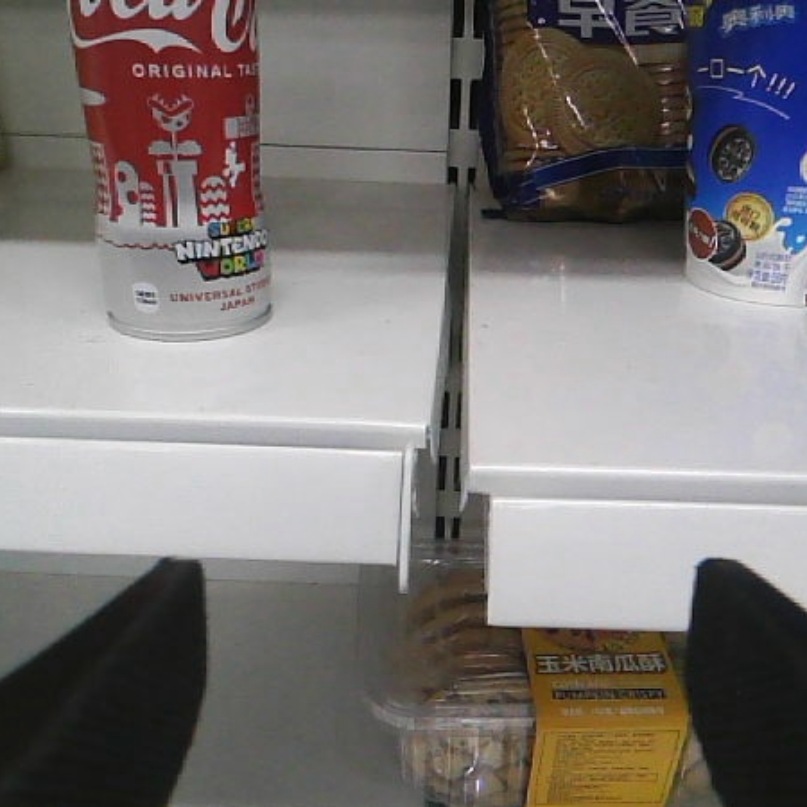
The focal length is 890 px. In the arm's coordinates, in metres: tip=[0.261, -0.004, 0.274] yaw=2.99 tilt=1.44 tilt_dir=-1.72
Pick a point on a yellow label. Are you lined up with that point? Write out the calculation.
Yellow label: at (612, 709)
Where the gripper would land if lowered straight down: (444, 730)
Error right in the image ≈ 0.090 m
Error up in the image ≈ 0.208 m
Image right, in the arm's axes = (cos(yaw), sin(yaw)) = (cos(2.99), sin(2.99)) = (-0.989, 0.151)
Image up, in the arm's axes = (-sin(yaw), cos(yaw)) = (-0.151, -0.989)
Move = error right * image right + error up * image up = 0.090 * (-0.989, 0.151) + 0.208 * (-0.151, -0.989) = (-0.120, -0.192) m
Target = tip + move = (0.261, -0.004) + (-0.120, -0.192) = (0.141, -0.196) m
Length of the move = sqrt((-0.120)^2 + (-0.192)^2) = 0.226 m
Lined up (within 0.02 m)? 0.226 >= 0.02, so no
